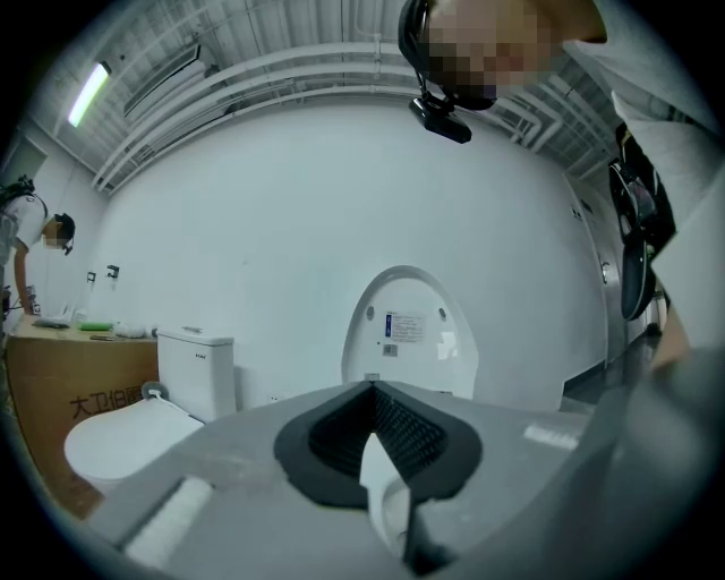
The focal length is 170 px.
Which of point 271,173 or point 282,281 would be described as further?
point 271,173

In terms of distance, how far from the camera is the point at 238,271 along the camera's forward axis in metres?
0.668

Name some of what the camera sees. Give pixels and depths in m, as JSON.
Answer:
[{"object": "raised lid", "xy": [409, 334], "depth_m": 0.559}]

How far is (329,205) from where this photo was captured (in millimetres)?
739

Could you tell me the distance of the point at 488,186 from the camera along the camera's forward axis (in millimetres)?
828

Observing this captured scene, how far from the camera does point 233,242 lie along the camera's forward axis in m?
0.693

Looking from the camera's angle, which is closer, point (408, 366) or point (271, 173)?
point (408, 366)

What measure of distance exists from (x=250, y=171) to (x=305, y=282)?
853 millimetres

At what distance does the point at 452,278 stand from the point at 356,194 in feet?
1.959

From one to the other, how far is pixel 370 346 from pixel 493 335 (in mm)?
559

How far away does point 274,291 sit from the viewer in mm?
655

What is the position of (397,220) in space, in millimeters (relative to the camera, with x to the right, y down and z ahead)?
(133, -340, 734)

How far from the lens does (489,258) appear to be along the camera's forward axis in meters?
0.720

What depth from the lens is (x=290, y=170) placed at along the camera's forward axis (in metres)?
0.787

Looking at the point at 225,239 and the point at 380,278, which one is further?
the point at 225,239

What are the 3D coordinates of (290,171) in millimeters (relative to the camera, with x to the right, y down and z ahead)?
(-432, -691, 785)

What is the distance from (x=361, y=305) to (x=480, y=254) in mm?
627

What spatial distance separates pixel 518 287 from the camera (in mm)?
700
